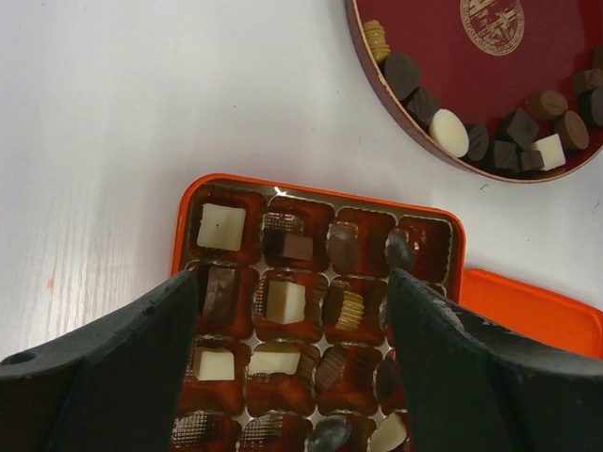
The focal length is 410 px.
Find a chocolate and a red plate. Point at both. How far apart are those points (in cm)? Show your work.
Chocolate: at (568, 126), depth ≈ 35.3 cm
Red plate: at (491, 63), depth ≈ 34.8 cm
Gap in the image plane ≈ 8.8 cm
Depth gap = 35.3 - 34.8 = 0.5 cm
Total distance = √(gap in the image plane² + depth gap²) = √(8.8² + 0.5²) = 8.8 cm
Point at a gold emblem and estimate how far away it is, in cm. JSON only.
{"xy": [502, 35], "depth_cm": 35.4}
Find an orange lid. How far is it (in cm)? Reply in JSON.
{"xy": [538, 313], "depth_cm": 35.5}
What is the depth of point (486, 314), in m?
0.340
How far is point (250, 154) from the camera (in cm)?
28.2
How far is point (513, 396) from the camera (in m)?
0.063
